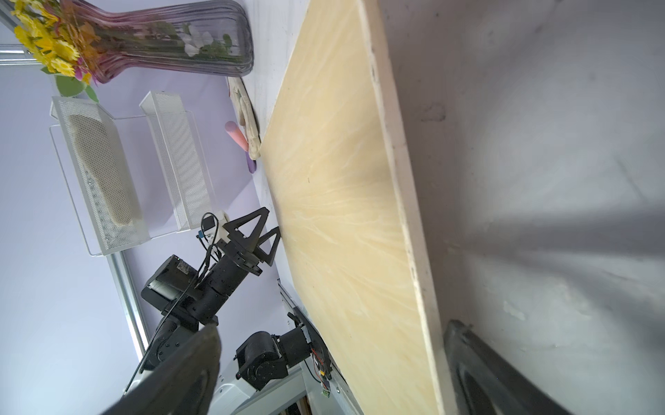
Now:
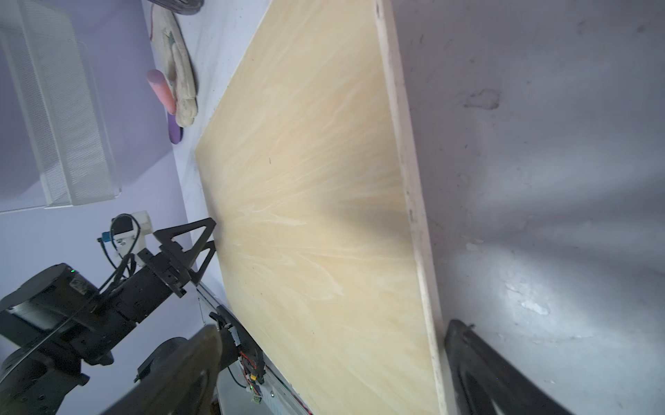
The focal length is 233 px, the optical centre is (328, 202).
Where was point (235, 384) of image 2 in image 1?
[313, 378]
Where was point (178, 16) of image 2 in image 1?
[241, 76]
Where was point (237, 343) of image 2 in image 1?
[308, 341]
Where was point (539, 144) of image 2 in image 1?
[483, 149]
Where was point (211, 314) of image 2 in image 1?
[289, 314]
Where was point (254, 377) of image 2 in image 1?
[322, 372]
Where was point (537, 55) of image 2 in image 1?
[464, 67]
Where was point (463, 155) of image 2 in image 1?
[429, 164]
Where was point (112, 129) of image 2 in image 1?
[212, 169]
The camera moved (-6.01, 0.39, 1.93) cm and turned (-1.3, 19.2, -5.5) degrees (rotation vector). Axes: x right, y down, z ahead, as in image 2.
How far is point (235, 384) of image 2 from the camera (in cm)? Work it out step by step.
Match in image 1: (313, 378)
Lens distortion: small, but non-square pixels can throw off triangulation
Estimated depth ≈ 58.0 cm
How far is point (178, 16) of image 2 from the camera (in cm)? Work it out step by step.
Match in image 1: (241, 76)
Lens distortion: small, but non-square pixels can throw off triangulation
Estimated depth ≈ 39.4 cm
